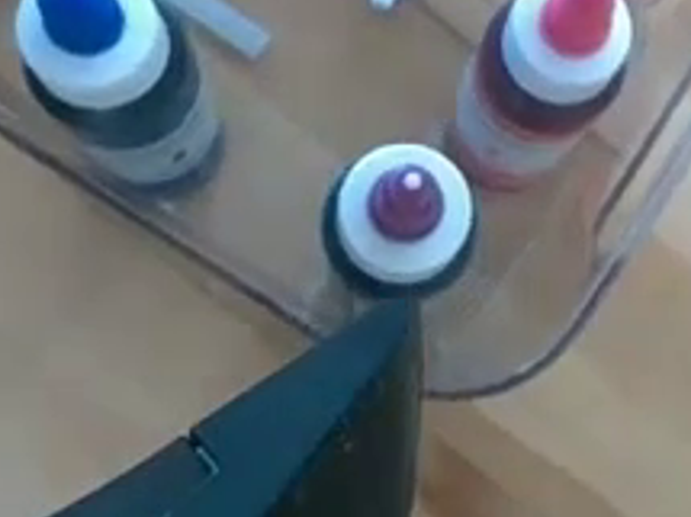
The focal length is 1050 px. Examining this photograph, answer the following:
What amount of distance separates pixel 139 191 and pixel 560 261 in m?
0.12

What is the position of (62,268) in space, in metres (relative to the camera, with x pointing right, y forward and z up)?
(-0.076, 0.313, -0.002)

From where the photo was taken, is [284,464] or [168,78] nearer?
[284,464]

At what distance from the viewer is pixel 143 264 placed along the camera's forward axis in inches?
12.34

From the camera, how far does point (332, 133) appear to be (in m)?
0.32

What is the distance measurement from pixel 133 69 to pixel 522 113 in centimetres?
8.6

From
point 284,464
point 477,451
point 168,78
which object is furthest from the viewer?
point 477,451

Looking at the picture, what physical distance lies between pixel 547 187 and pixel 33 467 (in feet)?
0.53

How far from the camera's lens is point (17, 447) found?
0.31 m

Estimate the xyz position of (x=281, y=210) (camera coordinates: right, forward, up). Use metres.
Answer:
(-0.017, 0.316, 0.015)

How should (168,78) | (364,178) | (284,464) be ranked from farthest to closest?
(168,78) > (364,178) > (284,464)

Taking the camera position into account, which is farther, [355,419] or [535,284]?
[535,284]

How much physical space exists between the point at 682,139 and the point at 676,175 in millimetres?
12

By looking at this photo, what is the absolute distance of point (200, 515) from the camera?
68 mm

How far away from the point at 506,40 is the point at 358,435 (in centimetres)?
16.4

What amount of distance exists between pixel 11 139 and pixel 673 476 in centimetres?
21.5

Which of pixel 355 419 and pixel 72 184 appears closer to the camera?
pixel 355 419

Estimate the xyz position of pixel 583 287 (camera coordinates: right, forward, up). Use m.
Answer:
(0.073, 0.313, -0.009)

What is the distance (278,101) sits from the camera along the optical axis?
0.32 metres

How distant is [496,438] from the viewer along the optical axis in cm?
30.6

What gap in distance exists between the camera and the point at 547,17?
0.22m

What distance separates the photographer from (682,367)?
30.9cm

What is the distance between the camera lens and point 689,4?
1.069ft
